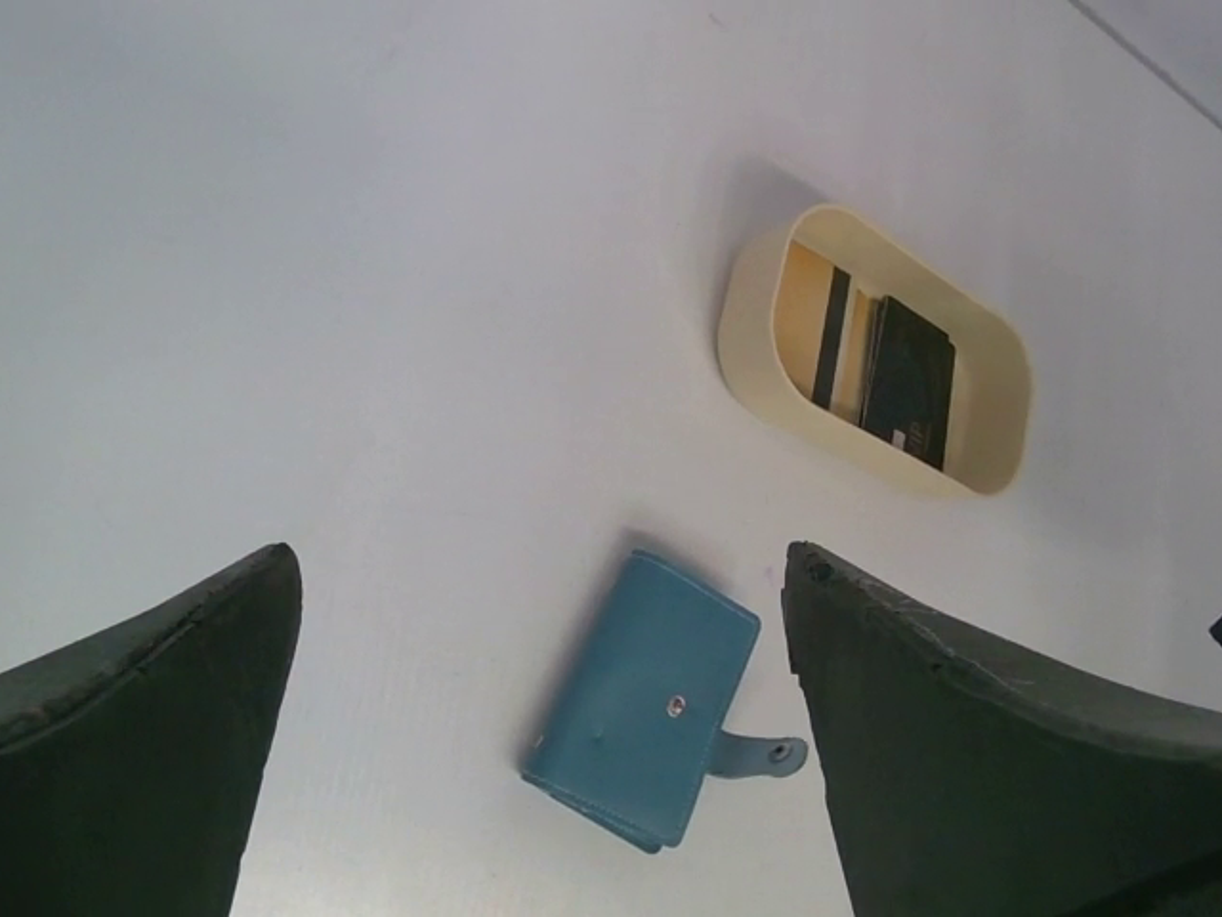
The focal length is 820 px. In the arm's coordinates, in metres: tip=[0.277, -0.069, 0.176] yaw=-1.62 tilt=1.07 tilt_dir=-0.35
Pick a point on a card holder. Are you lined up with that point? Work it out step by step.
Card holder: pixel (631, 744)
Where the gripper would land if it went straight down: (319, 557)
Offset right in the picture ≈ 0.125 m
Offset up in the picture ≈ -0.077 m
Picture right, in the arm's axes = (cos(yaw), sin(yaw)) = (cos(-1.62), sin(-1.62)) = (-0.049, -0.999)
Picture up, in the arm's axes = (-sin(yaw), cos(yaw)) = (0.999, -0.049)
Move = offset right · picture right + offset up · picture up = 0.125 · (-0.049, -0.999) + (-0.077) · (0.999, -0.049) = (-0.083, -0.121) m
Goal = tip + move = (0.277, -0.069) + (-0.083, -0.121) = (0.194, -0.190) m
Distance to move = √((-0.083)² + (-0.121)²) = 0.147 m
Lined up (within 0.02 m)? 0.147 ≥ 0.02, so no
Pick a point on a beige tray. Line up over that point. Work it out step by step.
Beige tray: pixel (991, 396)
Where the gripper would land if it went straight down: (319, 557)
Offset right in the picture ≈ 0.358 m
Offset up in the picture ≈ 0.087 m
Picture right, in the arm's axes = (cos(yaw), sin(yaw)) = (cos(-1.62), sin(-1.62)) = (-0.049, -0.999)
Picture up, in the arm's axes = (-sin(yaw), cos(yaw)) = (0.999, -0.049)
Move = offset right · picture right + offset up · picture up = 0.358 · (-0.049, -0.999) + 0.087 · (0.999, -0.049) = (0.069, -0.362) m
Goal = tip + move = (0.277, -0.069) + (0.069, -0.362) = (0.346, -0.431) m
Distance to move = √(0.069² + (-0.362)²) = 0.369 m
Lined up before moving (within 0.02 m)? 0.369 ≥ 0.02, so no
